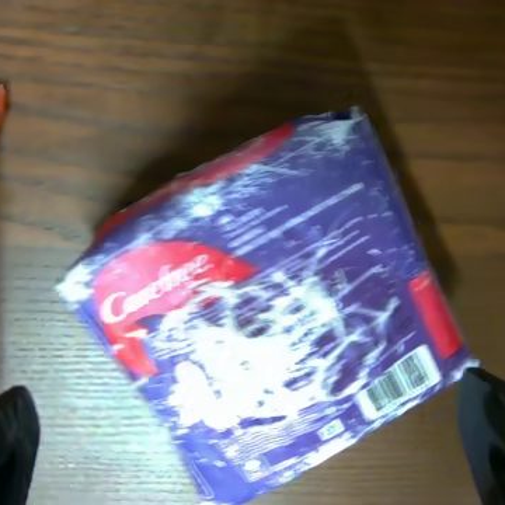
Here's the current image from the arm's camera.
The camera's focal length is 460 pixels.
To shift a zoomed-in viewing window from the striped barcode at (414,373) over to the purple packet at (253,288), would the window move right or left?
Answer:
Left.
In this photo, which way should my eyes move to go from the striped barcode to the purple packet at (253,288), right or left?
Answer:
Left.
Scanning this photo from bottom to top, which do you reach first, the striped barcode or the purple packet at (253,288)?
Answer:
The striped barcode.
